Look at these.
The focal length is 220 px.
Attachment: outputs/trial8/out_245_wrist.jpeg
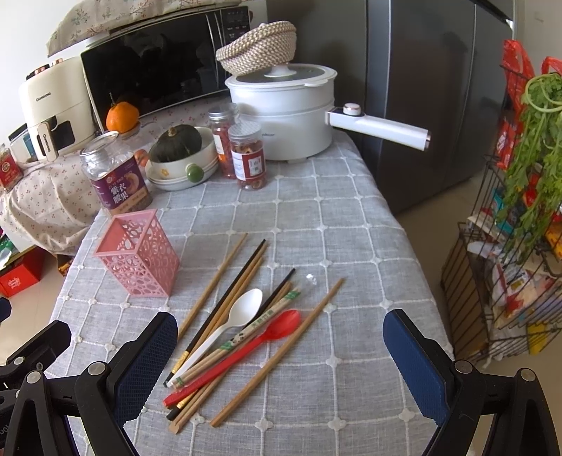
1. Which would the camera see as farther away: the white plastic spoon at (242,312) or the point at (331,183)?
the point at (331,183)
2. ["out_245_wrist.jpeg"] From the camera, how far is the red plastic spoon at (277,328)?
285 millimetres
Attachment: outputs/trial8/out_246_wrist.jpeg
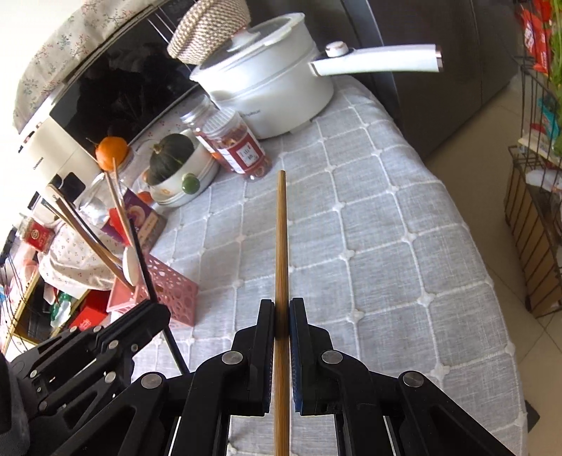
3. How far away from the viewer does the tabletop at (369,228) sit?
284 millimetres
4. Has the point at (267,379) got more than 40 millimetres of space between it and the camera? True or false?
true
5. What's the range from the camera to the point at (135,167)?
534 millimetres
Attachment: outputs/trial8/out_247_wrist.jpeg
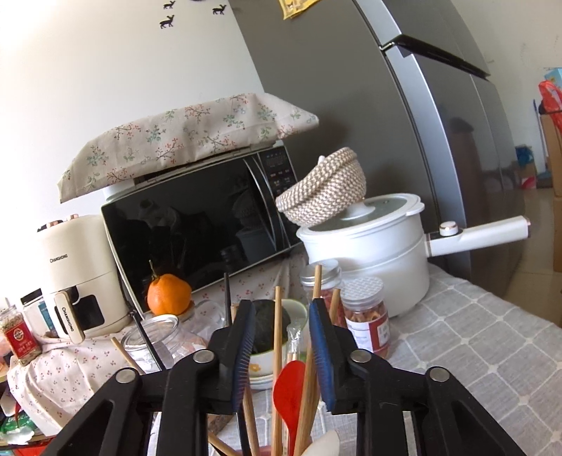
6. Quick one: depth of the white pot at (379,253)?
367 millimetres
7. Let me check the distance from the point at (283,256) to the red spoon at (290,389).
532 millimetres
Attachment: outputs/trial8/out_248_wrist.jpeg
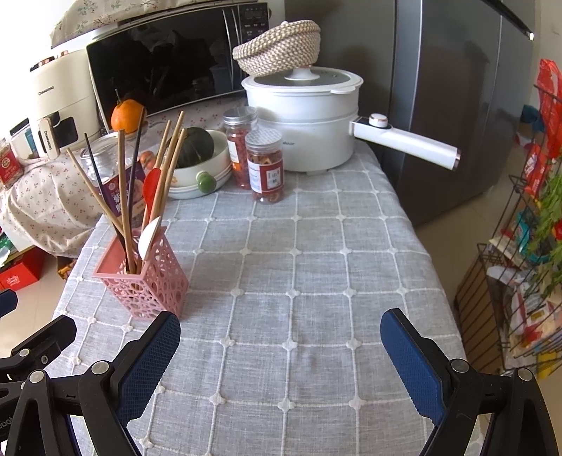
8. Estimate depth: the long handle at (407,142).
400 millimetres
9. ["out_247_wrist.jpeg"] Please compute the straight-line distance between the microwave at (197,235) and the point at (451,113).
644 millimetres
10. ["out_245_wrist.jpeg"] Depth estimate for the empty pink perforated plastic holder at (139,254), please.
264 millimetres
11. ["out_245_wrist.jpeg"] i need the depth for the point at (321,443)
187 millimetres
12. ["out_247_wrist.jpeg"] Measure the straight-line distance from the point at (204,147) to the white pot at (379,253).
408 millimetres
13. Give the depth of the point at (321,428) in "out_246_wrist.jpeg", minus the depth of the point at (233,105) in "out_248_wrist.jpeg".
-468 millimetres
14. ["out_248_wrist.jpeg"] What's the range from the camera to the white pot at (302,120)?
413 millimetres
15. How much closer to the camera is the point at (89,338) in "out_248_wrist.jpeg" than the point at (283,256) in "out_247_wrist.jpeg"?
400 millimetres
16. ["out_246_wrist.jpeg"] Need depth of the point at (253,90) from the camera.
364 millimetres
